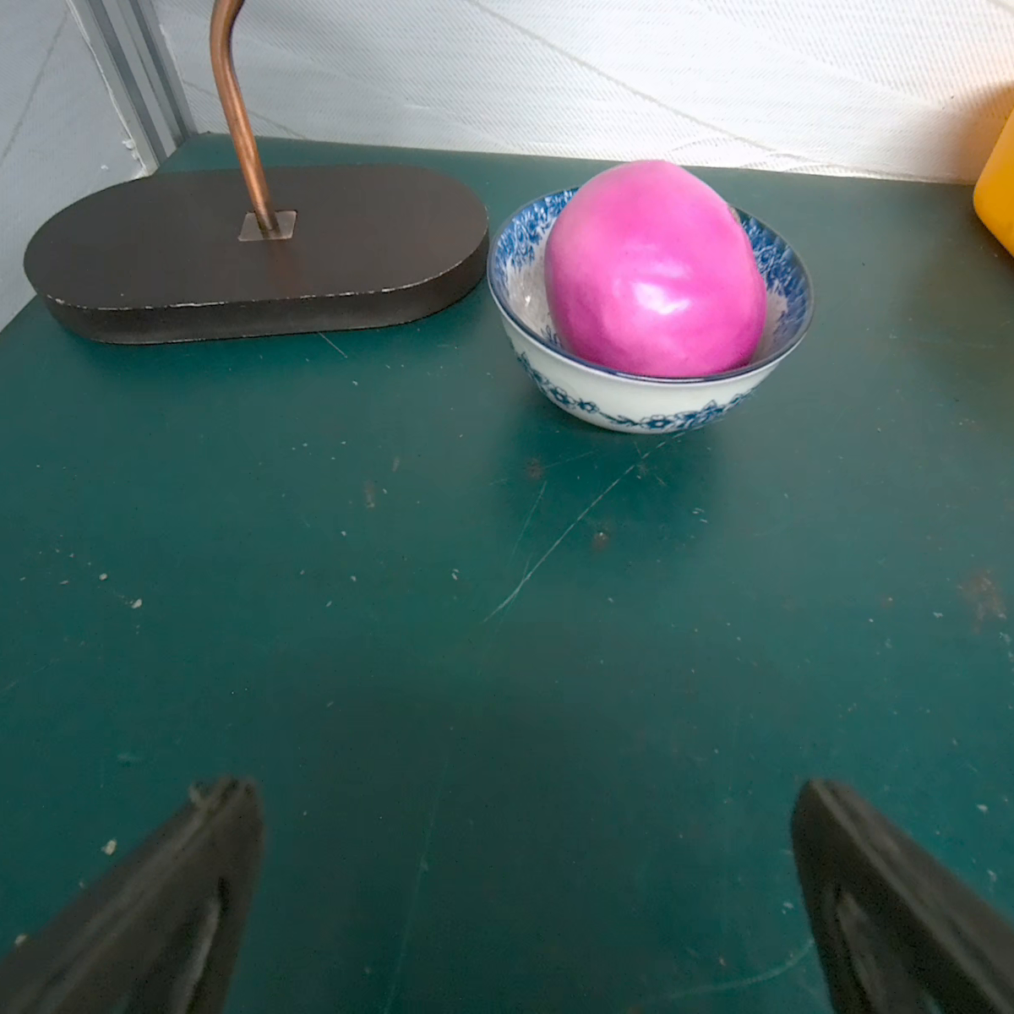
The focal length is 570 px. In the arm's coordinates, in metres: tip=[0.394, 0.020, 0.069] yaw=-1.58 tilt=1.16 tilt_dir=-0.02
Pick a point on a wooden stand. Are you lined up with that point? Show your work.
Wooden stand: at (253, 255)
Spot straight below the gripper: (522, 871)
Gap right in the picture ~ -0.128 m
Gap up in the picture ~ 0.228 m
Picture right, in the arm's axes = (cos(yaw), sin(yaw)) = (cos(-1.58), sin(-1.58)) = (-0.009, -1.000)
Picture up, in the arm's axes = (-sin(yaw), cos(yaw)) = (1.000, -0.009)
Move = gap right * picture right + gap up * picture up = -0.128 * (-0.009, -1.000) + 0.228 * (1.000, -0.009) = (0.229, 0.126) m
Target = tip + move = (0.394, 0.020) + (0.229, 0.126) = (0.623, 0.146) m
Length of the move = sqrt(0.229**2 + 0.126**2) = 0.261 m
Lined up (within 0.02 m)? 0.261 >= 0.02, so no
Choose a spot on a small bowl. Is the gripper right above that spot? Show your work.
Small bowl: at (639, 404)
Spot straight below the gripper: (522, 871)
Gap right in the picture ~ 0.036 m
Gap up in the picture ~ 0.114 m
Picture right, in the arm's axes = (cos(yaw), sin(yaw)) = (cos(-1.58), sin(-1.58)) = (-0.009, -1.000)
Picture up, in the arm's axes = (-sin(yaw), cos(yaw)) = (1.000, -0.009)
Move = gap right * picture right + gap up * picture up = 0.036 * (-0.009, -1.000) + 0.114 * (1.000, -0.009) = (0.114, -0.037) m
Target = tip + move = (0.394, 0.020) + (0.114, -0.037) = (0.508, -0.017) m
Length of the move = sqrt(0.114**2 + (-0.037)**2) = 0.120 m
Lined up (within 0.02 m)? 0.120 >= 0.02, so no
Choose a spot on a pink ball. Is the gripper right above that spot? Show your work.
Pink ball: at (647, 272)
Spot straight below the gripper: (522, 871)
Gap right in the picture ~ 0.036 m
Gap up in the picture ~ 0.136 m
Picture right, in the arm's axes = (cos(yaw), sin(yaw)) = (cos(-1.58), sin(-1.58)) = (-0.009, -1.000)
Picture up, in the arm's axes = (-sin(yaw), cos(yaw)) = (1.000, -0.009)
Move = gap right * picture right + gap up * picture up = 0.036 * (-0.009, -1.000) + 0.136 * (1.000, -0.009) = (0.136, -0.037) m
Target = tip + move = (0.394, 0.020) + (0.136, -0.037) = (0.530, -0.017) m
Length of the move = sqrt(0.136**2 + (-0.037)**2) = 0.141 m
Lined up (within 0.02 m)? 0.141 >= 0.02, so no
